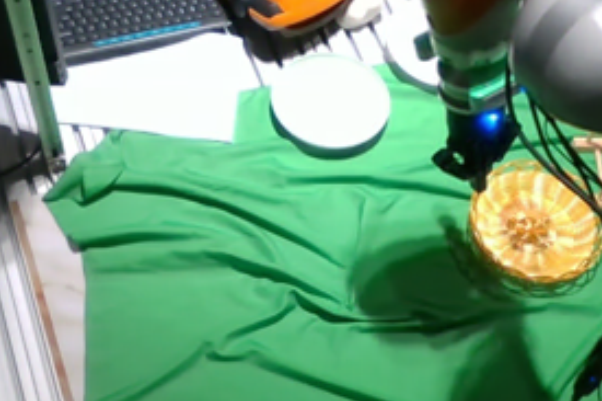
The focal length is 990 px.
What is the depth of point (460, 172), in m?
1.285
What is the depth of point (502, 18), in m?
1.066
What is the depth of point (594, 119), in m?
0.907
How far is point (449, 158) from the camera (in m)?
1.268
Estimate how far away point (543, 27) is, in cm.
91.1
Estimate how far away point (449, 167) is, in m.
1.267
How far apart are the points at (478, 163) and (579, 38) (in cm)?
40.5
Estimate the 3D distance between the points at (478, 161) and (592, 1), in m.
0.401
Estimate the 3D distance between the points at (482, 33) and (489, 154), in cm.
23.9
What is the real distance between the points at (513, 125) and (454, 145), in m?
0.092
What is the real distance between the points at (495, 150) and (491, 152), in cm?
0.6
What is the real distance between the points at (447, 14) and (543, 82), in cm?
19.3
